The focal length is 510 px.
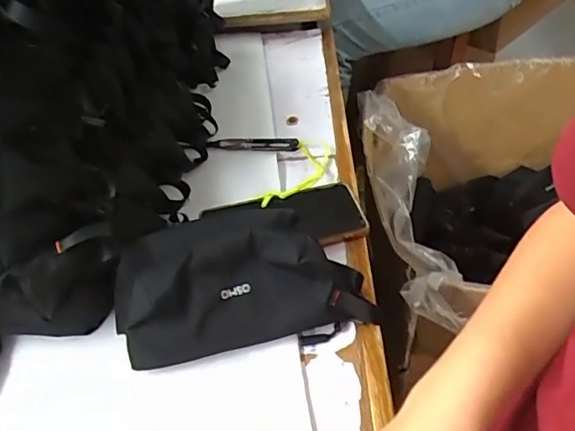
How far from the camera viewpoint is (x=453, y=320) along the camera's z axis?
2.229 feet

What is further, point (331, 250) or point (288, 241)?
point (331, 250)

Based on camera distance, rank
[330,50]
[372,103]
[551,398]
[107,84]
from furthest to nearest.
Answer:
[372,103]
[330,50]
[107,84]
[551,398]

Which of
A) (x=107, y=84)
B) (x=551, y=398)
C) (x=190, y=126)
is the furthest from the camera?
(x=190, y=126)

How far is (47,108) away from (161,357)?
0.230m

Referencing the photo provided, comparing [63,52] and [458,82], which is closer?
[63,52]

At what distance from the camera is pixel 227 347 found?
0.429 m

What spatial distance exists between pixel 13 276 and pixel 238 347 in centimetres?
18.7

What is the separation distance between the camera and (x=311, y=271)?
0.430 m

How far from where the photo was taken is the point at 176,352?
16.81 inches

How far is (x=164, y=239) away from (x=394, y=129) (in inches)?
22.54

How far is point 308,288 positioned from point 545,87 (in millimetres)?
891

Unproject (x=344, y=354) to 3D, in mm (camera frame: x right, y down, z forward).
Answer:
(49, 118, 435)

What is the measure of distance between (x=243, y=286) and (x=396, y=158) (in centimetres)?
45.5

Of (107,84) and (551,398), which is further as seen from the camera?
(107,84)

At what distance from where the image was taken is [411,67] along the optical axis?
50.70 inches

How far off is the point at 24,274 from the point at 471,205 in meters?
1.077

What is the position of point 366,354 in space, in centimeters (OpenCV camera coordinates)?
(6.7, 11.7, 43.1)

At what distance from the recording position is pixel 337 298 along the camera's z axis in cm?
43.2

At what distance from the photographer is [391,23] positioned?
1.048 m

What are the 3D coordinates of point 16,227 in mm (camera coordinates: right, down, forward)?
(-206, 9, 387)

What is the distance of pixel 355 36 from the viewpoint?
1095mm

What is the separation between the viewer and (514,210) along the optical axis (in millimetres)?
1194
